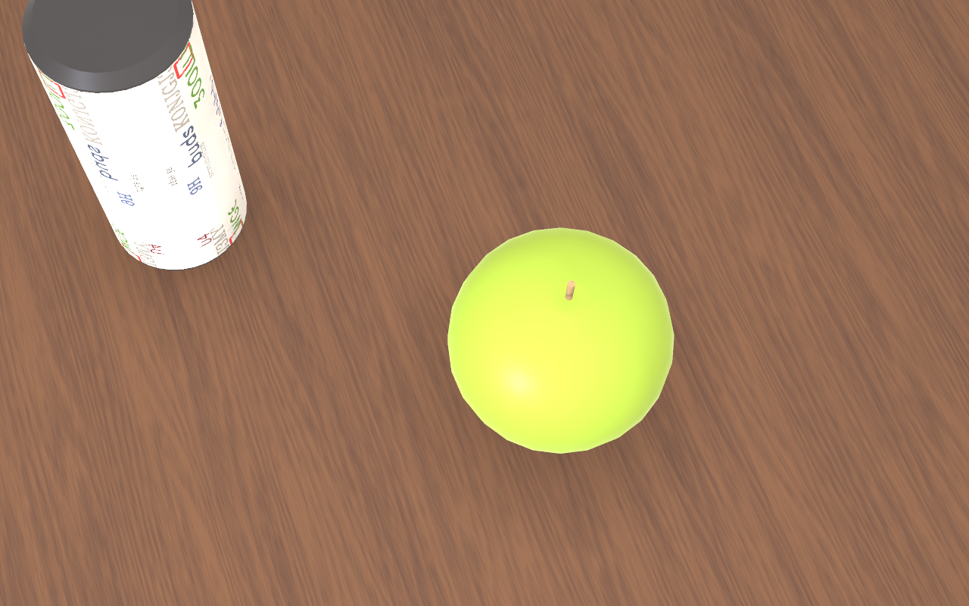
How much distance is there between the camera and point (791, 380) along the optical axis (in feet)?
1.70

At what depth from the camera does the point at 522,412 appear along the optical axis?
454 millimetres

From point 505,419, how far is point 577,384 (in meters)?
0.03

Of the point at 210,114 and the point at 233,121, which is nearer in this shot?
the point at 210,114

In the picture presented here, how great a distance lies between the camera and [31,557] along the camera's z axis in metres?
0.48

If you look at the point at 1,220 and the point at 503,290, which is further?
the point at 1,220

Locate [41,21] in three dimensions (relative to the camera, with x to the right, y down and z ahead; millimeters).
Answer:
(-137, -87, 417)

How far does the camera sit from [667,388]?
516mm

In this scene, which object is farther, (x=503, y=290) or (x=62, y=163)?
(x=62, y=163)

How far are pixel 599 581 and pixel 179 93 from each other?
22.4 centimetres

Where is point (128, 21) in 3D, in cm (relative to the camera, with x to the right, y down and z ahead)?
(-11.0, -8.7, 41.8)

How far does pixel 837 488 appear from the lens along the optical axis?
50.1 centimetres

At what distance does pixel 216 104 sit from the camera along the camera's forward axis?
0.47m

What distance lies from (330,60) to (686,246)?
17.0cm

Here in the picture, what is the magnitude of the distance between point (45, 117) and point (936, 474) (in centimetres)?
38.2

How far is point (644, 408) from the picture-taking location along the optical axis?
466mm

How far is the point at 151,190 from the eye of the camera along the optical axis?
0.47 meters
